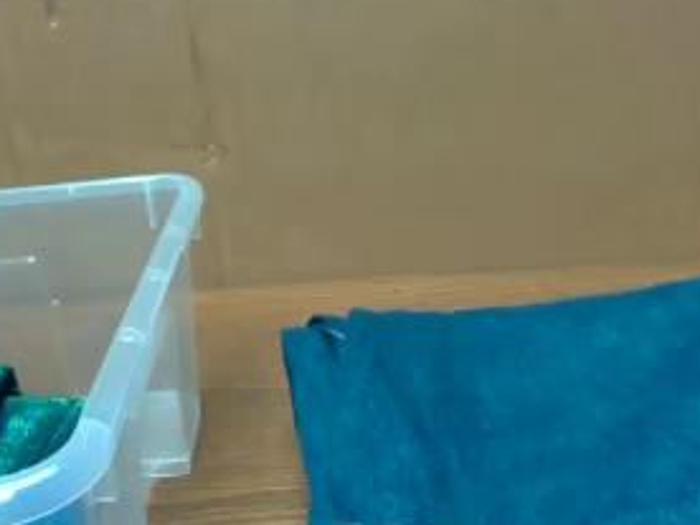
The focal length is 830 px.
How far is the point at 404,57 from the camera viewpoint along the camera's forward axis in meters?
0.588

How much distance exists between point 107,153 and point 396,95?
21.7 cm

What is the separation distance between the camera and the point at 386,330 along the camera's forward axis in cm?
43.2

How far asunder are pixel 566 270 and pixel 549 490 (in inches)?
13.22

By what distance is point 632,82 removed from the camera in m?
0.596

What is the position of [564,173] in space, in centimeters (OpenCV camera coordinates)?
(15.5, -6.4, 61.9)

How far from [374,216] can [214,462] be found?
25.9cm

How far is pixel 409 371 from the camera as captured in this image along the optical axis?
0.390 metres

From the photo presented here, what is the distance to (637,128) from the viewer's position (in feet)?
1.991

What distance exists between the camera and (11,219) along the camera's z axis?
0.440m

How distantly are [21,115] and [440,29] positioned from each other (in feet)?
1.012

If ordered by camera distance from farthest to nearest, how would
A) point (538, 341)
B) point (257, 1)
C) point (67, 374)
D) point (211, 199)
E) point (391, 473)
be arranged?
point (211, 199), point (257, 1), point (67, 374), point (538, 341), point (391, 473)

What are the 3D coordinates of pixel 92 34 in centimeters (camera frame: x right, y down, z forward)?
(-18.2, -16.1, 57.9)

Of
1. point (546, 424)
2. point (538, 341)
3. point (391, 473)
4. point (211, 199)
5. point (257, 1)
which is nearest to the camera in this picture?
point (391, 473)

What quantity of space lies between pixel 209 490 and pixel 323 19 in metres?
0.334

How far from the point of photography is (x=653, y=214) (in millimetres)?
630

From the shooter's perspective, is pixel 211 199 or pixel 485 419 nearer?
pixel 485 419

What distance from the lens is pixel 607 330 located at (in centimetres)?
42.4

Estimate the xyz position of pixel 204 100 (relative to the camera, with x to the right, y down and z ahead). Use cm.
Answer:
(-10.6, -11.7, 59.7)

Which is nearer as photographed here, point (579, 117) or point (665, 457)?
point (665, 457)

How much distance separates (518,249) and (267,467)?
0.977ft

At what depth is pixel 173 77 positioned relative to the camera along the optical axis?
1.937ft

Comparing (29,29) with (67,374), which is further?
(29,29)
